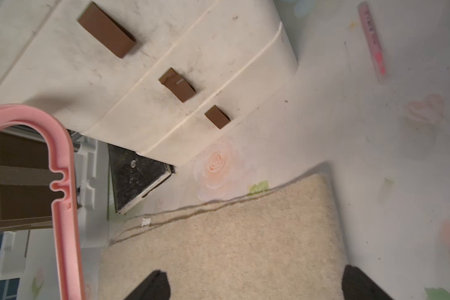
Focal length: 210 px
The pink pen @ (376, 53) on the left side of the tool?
No.
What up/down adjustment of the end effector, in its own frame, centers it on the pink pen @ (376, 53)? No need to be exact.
8 centimetres up.
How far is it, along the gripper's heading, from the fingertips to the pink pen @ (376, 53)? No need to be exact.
Roughly 24 centimetres.
